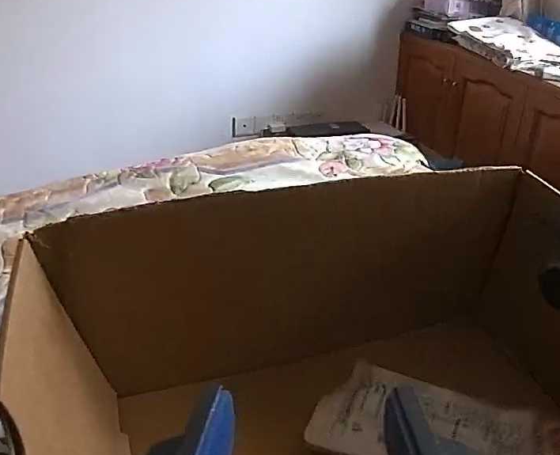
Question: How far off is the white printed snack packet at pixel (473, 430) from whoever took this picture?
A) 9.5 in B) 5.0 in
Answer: A

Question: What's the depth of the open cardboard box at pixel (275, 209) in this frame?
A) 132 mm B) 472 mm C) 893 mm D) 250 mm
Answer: D

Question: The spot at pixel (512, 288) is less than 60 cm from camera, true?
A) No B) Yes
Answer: B

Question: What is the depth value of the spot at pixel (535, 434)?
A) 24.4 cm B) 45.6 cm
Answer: A

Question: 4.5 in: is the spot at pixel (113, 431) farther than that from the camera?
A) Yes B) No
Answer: A

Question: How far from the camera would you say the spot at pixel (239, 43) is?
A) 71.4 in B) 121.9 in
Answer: A

